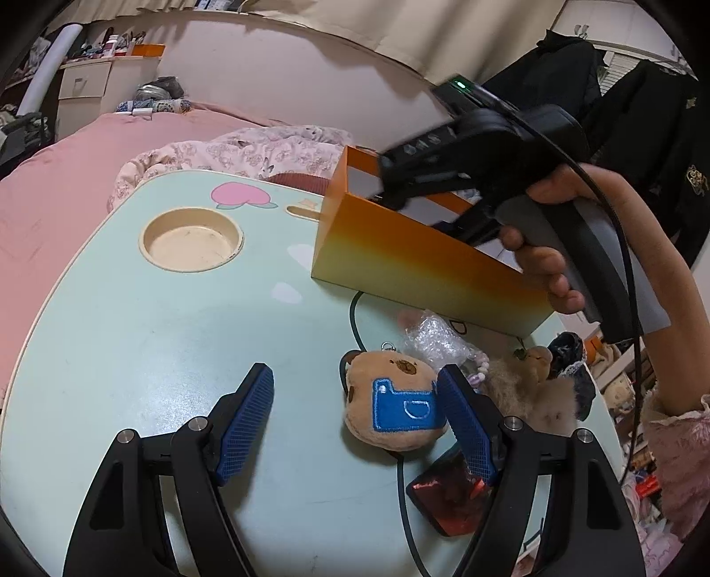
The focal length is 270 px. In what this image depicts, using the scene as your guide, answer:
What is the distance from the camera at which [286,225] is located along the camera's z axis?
0.23 m

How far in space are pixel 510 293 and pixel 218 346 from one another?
23.5 centimetres

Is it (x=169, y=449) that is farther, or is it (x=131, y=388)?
(x=131, y=388)

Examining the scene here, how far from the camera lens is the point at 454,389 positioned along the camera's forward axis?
9.6cm

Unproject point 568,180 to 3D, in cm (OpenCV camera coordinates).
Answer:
(12.1, -6.5, 10.7)

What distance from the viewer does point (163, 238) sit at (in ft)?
0.56

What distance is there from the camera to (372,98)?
1.13 meters

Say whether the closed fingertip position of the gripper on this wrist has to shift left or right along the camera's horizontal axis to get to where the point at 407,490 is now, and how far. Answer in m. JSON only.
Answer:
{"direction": "right", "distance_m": 0.028}

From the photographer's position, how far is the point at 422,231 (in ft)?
0.57

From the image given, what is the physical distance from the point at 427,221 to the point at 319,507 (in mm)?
300

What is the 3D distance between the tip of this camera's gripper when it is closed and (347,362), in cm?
2.9

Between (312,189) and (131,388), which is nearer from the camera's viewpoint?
(131,388)

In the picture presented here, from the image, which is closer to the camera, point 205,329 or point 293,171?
point 205,329

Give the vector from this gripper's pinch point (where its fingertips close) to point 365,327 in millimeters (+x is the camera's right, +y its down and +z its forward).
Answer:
(8, -14, 56)

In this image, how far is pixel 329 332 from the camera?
0.561ft

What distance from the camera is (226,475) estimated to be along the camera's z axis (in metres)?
0.06

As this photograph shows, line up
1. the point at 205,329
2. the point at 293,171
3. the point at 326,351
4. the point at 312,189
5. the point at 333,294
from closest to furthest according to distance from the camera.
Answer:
the point at 205,329 → the point at 326,351 → the point at 333,294 → the point at 312,189 → the point at 293,171

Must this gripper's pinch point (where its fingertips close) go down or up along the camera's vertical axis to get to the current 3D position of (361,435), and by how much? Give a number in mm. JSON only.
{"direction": "down", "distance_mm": 26}

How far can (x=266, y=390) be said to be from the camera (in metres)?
0.11

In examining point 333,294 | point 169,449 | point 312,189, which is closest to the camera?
point 169,449

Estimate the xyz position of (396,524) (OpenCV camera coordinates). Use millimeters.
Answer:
(21, 111, 98)

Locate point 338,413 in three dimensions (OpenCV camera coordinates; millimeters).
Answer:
(-8, 61, 134)

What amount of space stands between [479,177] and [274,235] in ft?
0.53

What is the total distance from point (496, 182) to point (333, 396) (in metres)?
0.16

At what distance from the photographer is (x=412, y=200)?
29.3 centimetres

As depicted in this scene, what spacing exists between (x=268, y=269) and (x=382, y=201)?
0.308ft

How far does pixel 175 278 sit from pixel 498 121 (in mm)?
216
